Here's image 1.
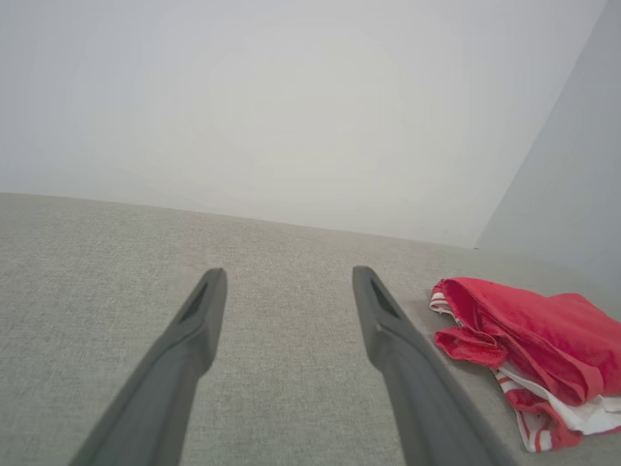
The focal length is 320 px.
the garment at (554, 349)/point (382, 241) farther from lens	point (382, 241)
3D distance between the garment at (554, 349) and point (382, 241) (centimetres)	24.9
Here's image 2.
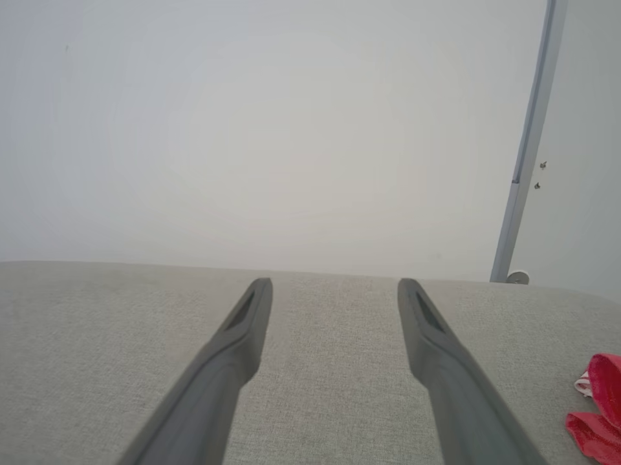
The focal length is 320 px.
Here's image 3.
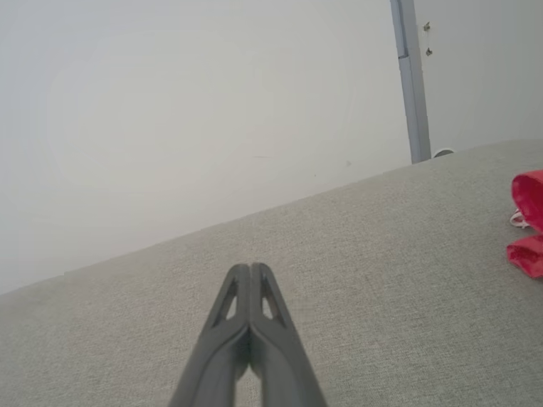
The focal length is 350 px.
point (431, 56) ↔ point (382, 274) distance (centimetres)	44.0
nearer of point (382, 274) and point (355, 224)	point (382, 274)
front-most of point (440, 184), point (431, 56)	point (440, 184)
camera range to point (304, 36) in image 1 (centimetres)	49.4
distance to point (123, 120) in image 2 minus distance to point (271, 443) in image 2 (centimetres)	32.1
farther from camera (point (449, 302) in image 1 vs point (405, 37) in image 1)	point (405, 37) in image 1
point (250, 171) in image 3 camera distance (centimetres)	62.9
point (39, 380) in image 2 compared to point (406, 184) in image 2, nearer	point (39, 380) in image 2
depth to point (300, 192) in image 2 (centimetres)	57.0
